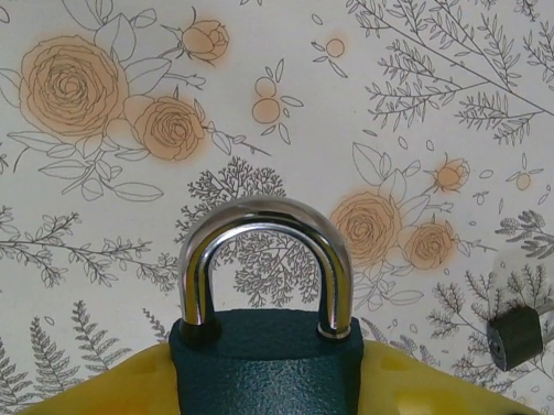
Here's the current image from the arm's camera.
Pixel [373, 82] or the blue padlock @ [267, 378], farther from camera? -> pixel [373, 82]
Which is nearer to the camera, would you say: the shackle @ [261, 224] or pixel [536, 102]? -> shackle @ [261, 224]
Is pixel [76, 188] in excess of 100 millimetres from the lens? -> Yes.
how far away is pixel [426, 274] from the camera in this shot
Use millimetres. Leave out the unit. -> 237
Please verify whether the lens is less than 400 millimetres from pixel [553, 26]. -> Yes.
